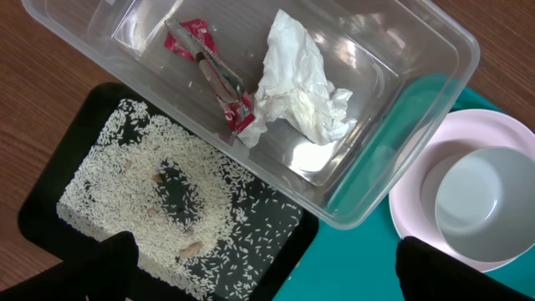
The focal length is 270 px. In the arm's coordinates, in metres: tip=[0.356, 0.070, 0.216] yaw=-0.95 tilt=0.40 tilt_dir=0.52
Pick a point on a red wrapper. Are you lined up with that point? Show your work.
Red wrapper: pixel (237, 114)
Going straight down, the gripper lands at: (260, 169)
Offset right in the picture ≈ -0.024 m
Offset up in the picture ≈ 0.060 m
Picture right, in the arm's axes = (cos(yaw), sin(yaw)) = (cos(-0.95), sin(-0.95)) = (0.582, -0.813)
Picture up, in the arm's axes = (-sin(yaw), cos(yaw)) = (0.813, 0.582)
Move = offset right × picture right + offset up × picture up = -0.024 × (0.582, -0.813) + 0.060 × (0.813, 0.582) = (0.035, 0.054) m
Goal = tip + move = (0.356, 0.070) + (0.035, 0.054) = (0.391, 0.124) m
Distance to move = √(0.035² + 0.054²) = 0.064 m
Lined up (within 0.02 m)? 0.064 ≥ 0.02, so no
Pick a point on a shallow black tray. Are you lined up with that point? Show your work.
Shallow black tray: pixel (50, 184)
Going straight down, the gripper lands at: (260, 169)
Offset right in the picture ≈ -0.236 m
Offset up in the picture ≈ -0.017 m
Picture right, in the arm's axes = (cos(yaw), sin(yaw)) = (cos(-0.95), sin(-0.95)) = (0.582, -0.813)
Picture up, in the arm's axes = (-sin(yaw), cos(yaw)) = (0.813, 0.582)
Move = offset right × picture right + offset up × picture up = -0.236 × (0.582, -0.813) + (-0.017) × (0.813, 0.582) = (-0.151, 0.182) m
Goal = tip + move = (0.356, 0.070) + (-0.151, 0.182) = (0.205, 0.252) m
Distance to move = √((-0.151)² + 0.182²) = 0.236 m
Lined up (within 0.02 m)? 0.236 ≥ 0.02, so no
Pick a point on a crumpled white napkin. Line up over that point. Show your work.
Crumpled white napkin: pixel (302, 92)
Going straight down, the gripper lands at: (260, 169)
Offset right in the picture ≈ 0.040 m
Offset up in the picture ≈ 0.081 m
Picture right, in the arm's axes = (cos(yaw), sin(yaw)) = (cos(-0.95), sin(-0.95)) = (0.582, -0.813)
Picture up, in the arm's axes = (-sin(yaw), cos(yaw)) = (0.813, 0.582)
Move = offset right × picture right + offset up × picture up = 0.040 × (0.582, -0.813) + 0.081 × (0.813, 0.582) = (0.089, 0.015) m
Goal = tip + move = (0.356, 0.070) + (0.089, 0.015) = (0.445, 0.085) m
Distance to move = √(0.089² + 0.015²) = 0.090 m
Lined up already (within 0.02 m)? 0.090 ≥ 0.02, so no
